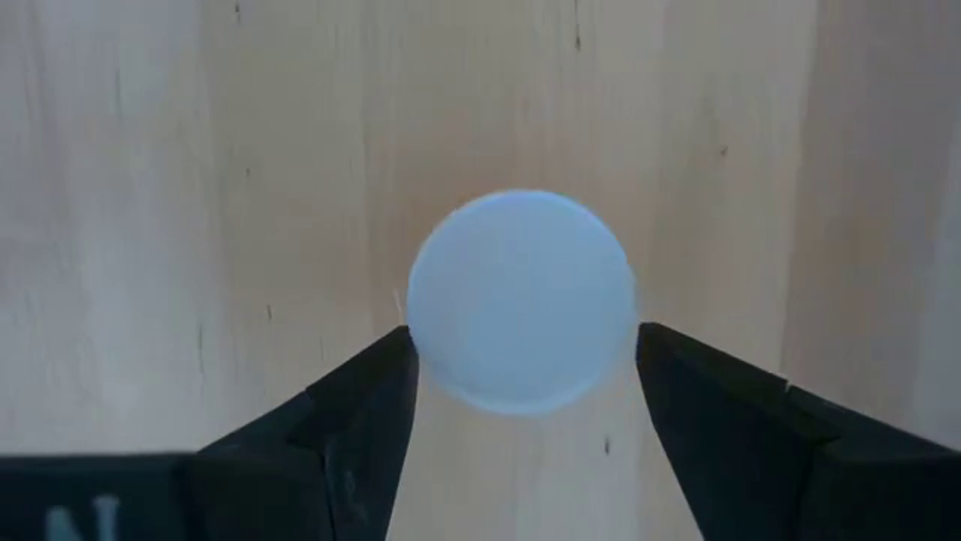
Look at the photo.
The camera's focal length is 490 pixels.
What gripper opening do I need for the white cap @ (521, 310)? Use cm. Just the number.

4.4

